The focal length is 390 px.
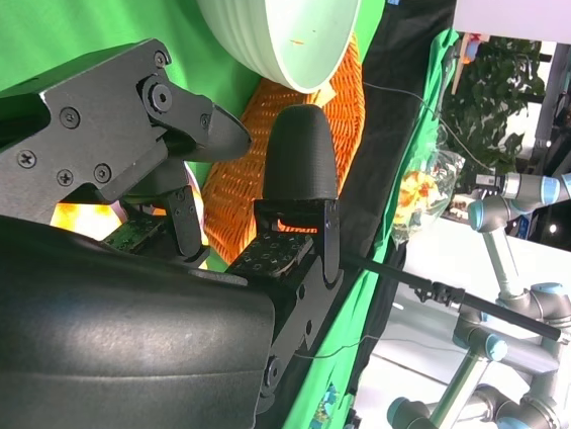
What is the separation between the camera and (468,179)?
112.7cm

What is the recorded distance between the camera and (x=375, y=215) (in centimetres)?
92.0

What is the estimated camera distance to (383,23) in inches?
41.83

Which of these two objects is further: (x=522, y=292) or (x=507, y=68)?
(x=507, y=68)

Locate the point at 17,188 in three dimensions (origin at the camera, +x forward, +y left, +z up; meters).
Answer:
(0.079, 0.055, 0.005)

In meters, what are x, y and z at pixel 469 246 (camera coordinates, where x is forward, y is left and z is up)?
(1.816, -0.849, -0.147)

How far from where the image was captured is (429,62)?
1.02m

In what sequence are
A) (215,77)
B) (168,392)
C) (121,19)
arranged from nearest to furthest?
(168,392) → (121,19) → (215,77)

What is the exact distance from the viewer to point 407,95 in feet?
3.28

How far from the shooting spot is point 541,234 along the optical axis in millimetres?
5295

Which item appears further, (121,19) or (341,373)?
(341,373)

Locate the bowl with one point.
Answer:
(277, 16)

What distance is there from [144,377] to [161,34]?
27.3 centimetres

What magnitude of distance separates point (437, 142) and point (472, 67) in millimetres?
3401

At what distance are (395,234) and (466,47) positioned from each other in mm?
2269

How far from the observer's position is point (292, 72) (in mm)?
343

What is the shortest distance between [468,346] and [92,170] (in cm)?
142.6

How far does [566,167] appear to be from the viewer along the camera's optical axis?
5.16 metres
